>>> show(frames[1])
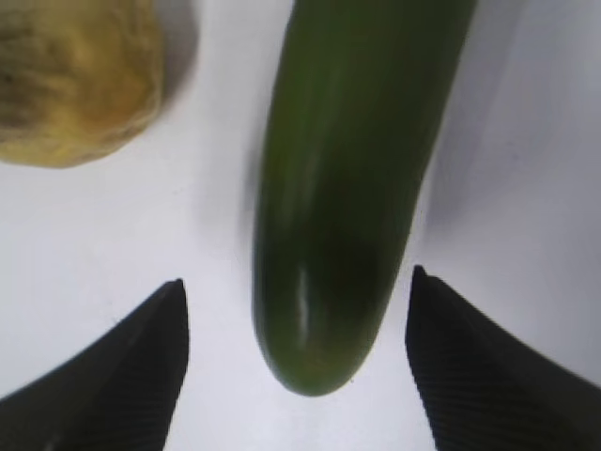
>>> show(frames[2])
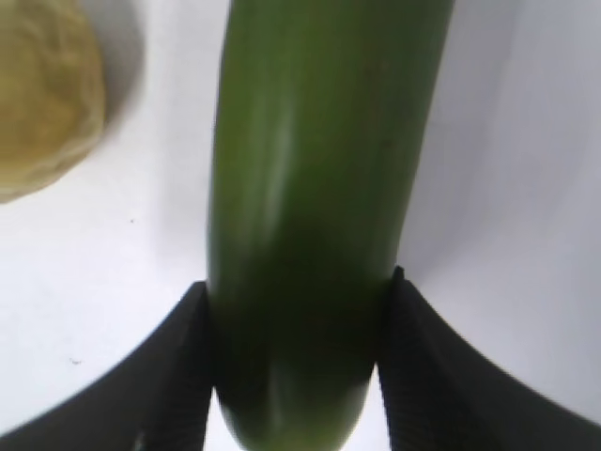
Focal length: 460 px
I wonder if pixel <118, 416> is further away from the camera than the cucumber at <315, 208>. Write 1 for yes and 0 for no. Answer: 0
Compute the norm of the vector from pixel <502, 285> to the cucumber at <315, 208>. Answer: 6.9 cm
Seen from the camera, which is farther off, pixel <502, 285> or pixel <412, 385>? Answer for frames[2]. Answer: pixel <502, 285>
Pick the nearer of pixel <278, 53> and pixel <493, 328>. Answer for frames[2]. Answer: pixel <278, 53>
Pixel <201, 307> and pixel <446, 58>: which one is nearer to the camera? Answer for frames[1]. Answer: pixel <446, 58>
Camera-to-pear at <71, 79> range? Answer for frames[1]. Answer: 11.2 cm
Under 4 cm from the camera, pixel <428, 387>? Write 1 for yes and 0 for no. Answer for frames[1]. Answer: 0
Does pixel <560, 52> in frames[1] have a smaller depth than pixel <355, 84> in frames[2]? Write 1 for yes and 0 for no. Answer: 0
